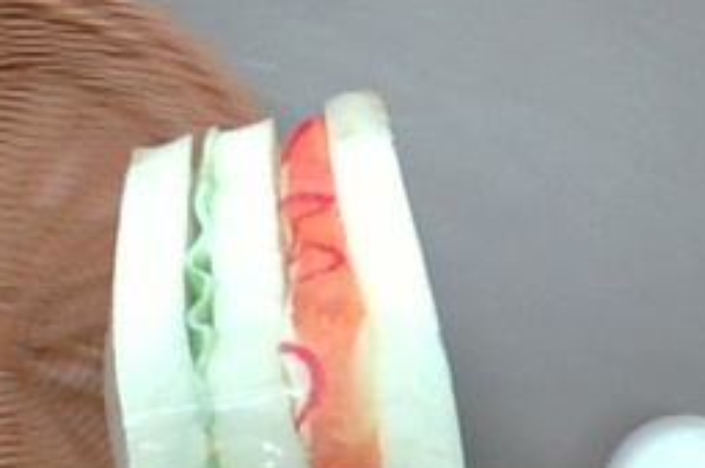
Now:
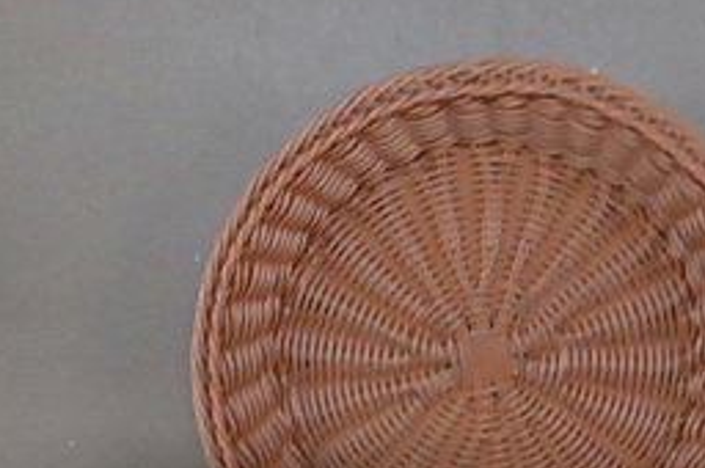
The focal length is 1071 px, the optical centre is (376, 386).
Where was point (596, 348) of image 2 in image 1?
hidden
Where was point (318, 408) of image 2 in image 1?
out of view
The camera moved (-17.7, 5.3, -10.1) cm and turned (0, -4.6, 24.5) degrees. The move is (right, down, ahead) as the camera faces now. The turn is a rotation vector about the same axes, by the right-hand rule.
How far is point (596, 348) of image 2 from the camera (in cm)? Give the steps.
In image 1: hidden, so can't triangulate
Estimated depth ≈ 55.8 cm
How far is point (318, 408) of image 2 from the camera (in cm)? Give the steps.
In image 1: out of view, so can't triangulate
Estimated depth ≈ 56.9 cm
